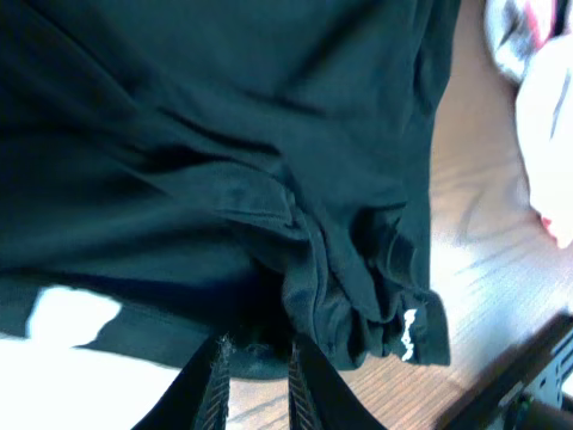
- Is the gripper currently to the right of the tiny white logo, so that it must move left? (Y/N)
- N.
- Is the gripper currently to the right of the black fabric at (160, 149), so that it must move left? (Y/N)
- Y.
- How far ahead of your fingertips is the tiny white logo, counting only the way the gripper faces?
- 15.3 cm.
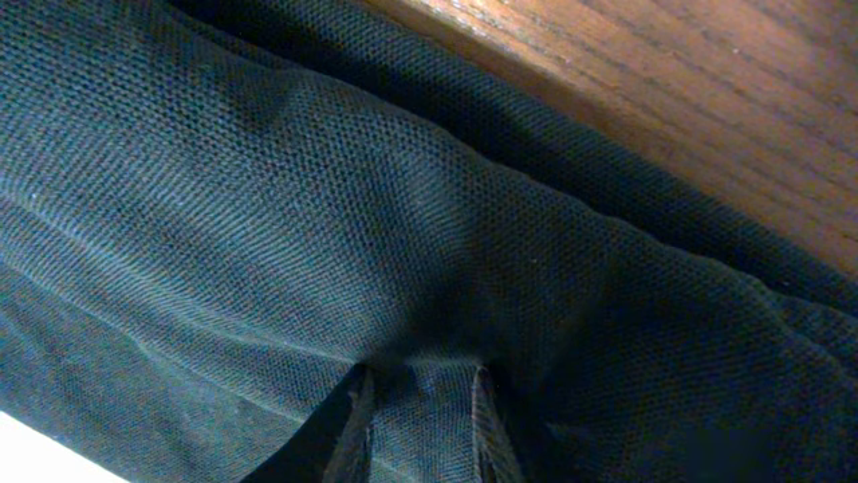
- Is the gripper currently to the right of the black fabric at (278, 226), so that it must move left? (Y/N)
- Y.
